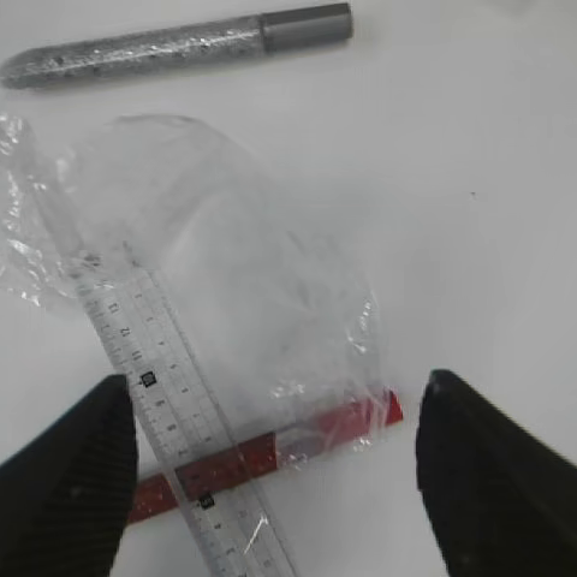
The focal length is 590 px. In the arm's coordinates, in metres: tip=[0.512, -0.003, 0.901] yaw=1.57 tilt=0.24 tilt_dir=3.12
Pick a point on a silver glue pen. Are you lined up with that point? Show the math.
Silver glue pen: at (167, 49)
Spot straight below the gripper: (266, 277)
Gap right in the picture: about -0.035 m
Gap up in the picture: about 0.084 m
Picture right, in the arm's axes = (cos(yaw), sin(yaw)) = (cos(1.57), sin(1.57)) = (0.001, 1.000)
Picture up, in the arm's axes = (-sin(yaw), cos(yaw)) = (-1.000, 0.001)
Move = gap right * picture right + gap up * picture up = -0.035 * (0.001, 1.000) + 0.084 * (-1.000, 0.001) = (-0.084, -0.035) m
Target = tip + move = (0.512, -0.003) + (-0.084, -0.035) = (0.428, -0.038) m
Length of the move = sqrt((-0.084)^2 + (-0.035)^2) = 0.091 m
Lined up (within 0.02 m)? 0.091 >= 0.02, so no
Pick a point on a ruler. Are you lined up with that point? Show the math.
Ruler: at (150, 361)
Spot straight below the gripper: (266, 277)
Gap right in the picture: about -0.045 m
Gap up in the picture: about -0.032 m
Picture right, in the arm's axes = (cos(yaw), sin(yaw)) = (cos(1.57), sin(1.57)) = (0.001, 1.000)
Picture up, in the arm's axes = (-sin(yaw), cos(yaw)) = (-1.000, 0.001)
Move = gap right * picture right + gap up * picture up = -0.045 * (0.001, 1.000) + (-0.032) * (-1.000, 0.001) = (0.032, -0.045) m
Target = tip + move = (0.512, -0.003) + (0.032, -0.045) = (0.544, -0.048) m
Length of the move = sqrt(0.032^2 + (-0.045)^2) = 0.055 m
Lined up (within 0.02 m)? 0.055 >= 0.02, so no
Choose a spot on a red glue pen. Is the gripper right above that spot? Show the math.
Red glue pen: at (344, 423)
Spot straight below the gripper: (266, 277)
Gap right in the picture: about 0.031 m
Gap up in the picture: about -0.058 m
Picture right, in the arm's axes = (cos(yaw), sin(yaw)) = (cos(1.57), sin(1.57)) = (0.001, 1.000)
Picture up, in the arm's axes = (-sin(yaw), cos(yaw)) = (-1.000, 0.001)
Move = gap right * picture right + gap up * picture up = 0.031 * (0.001, 1.000) + (-0.058) * (-1.000, 0.001) = (0.058, 0.031) m
Target = tip + move = (0.512, -0.003) + (0.058, 0.031) = (0.570, 0.028) m
Length of the move = sqrt(0.058^2 + 0.031^2) = 0.066 m
Lined up (within 0.02 m)? 0.066 >= 0.02, so no
